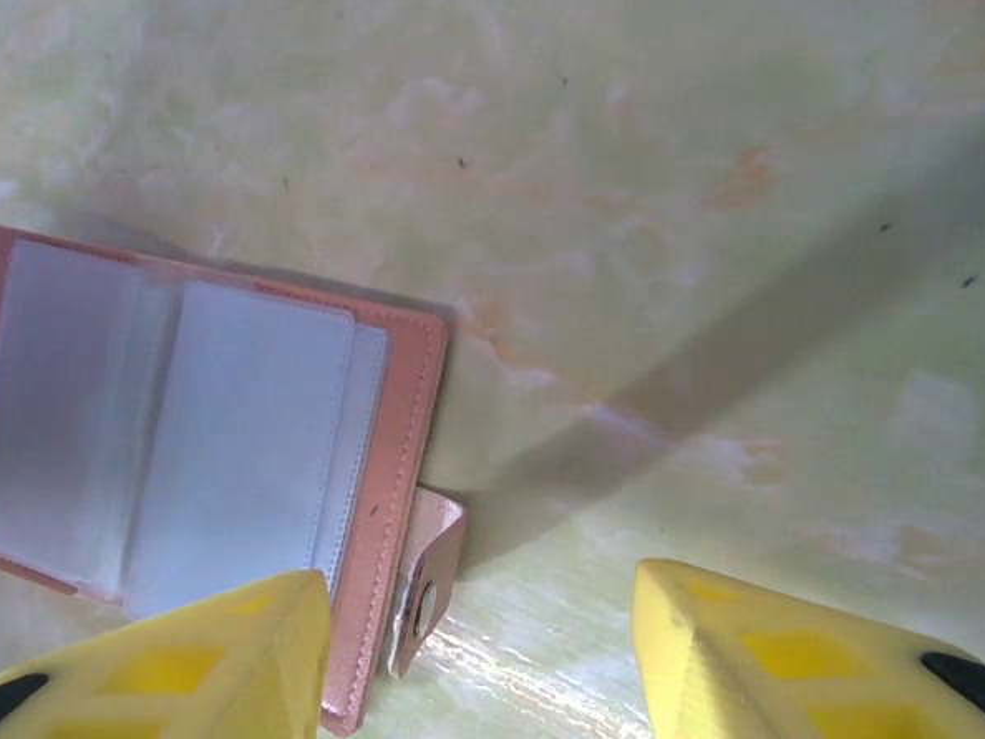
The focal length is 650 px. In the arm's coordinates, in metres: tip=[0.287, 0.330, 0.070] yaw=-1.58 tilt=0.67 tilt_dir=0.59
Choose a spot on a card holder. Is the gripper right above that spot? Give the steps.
Card holder: at (176, 433)
Where the gripper would land: (578, 528)
Gap right in the picture ≈ -0.108 m
Gap up in the picture ≈ 0.022 m
Picture right, in the arm's axes = (cos(yaw), sin(yaw)) = (cos(-1.58), sin(-1.58)) = (-0.009, -1.000)
Picture up, in the arm's axes = (-sin(yaw), cos(yaw)) = (1.000, -0.009)
Move = gap right * picture right + gap up * picture up = -0.108 * (-0.009, -1.000) + 0.022 * (1.000, -0.009) = (0.023, 0.108) m
New position = tip + move = (0.287, 0.330) + (0.023, 0.108) = (0.310, 0.438) m
Length of the move = sqrt(0.023^2 + 0.108^2) = 0.110 m
Lined up (within 0.02 m)? 0.110 >= 0.02, so no
